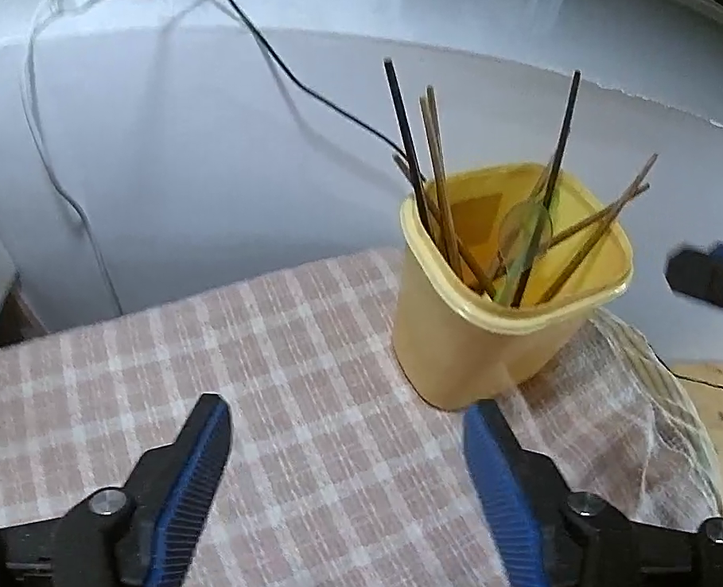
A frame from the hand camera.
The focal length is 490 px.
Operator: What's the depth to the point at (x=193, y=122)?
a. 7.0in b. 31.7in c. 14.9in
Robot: c. 14.9in
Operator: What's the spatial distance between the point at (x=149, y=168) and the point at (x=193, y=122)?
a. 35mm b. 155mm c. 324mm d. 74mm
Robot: d. 74mm
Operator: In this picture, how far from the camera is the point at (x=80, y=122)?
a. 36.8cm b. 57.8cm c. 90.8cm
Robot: a. 36.8cm
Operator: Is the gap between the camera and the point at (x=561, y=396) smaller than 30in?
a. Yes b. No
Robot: a. Yes
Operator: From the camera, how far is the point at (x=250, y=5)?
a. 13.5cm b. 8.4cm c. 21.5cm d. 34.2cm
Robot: d. 34.2cm
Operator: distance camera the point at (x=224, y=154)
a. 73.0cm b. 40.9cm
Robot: b. 40.9cm
